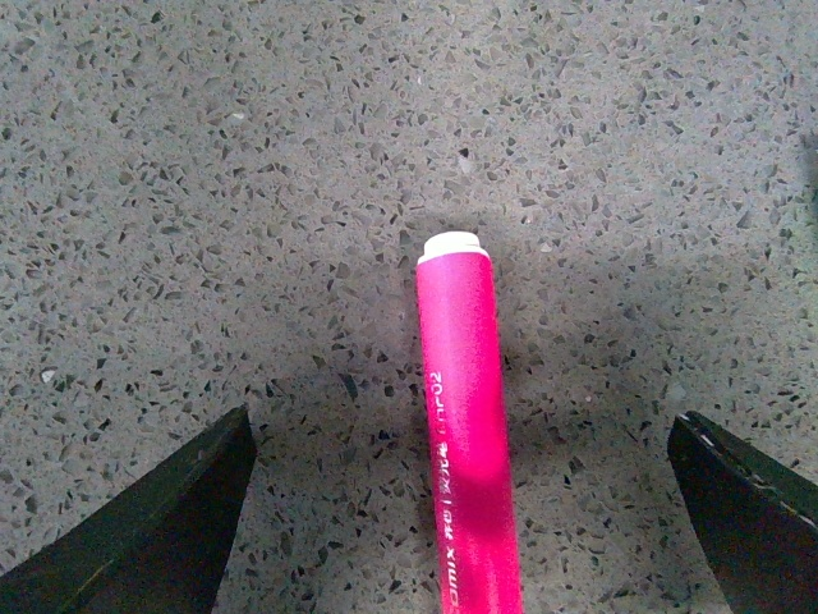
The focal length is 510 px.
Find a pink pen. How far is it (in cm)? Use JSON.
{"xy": [478, 555], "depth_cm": 8.9}
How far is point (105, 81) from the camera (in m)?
0.11
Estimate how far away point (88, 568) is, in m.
0.06
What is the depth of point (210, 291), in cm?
10.7
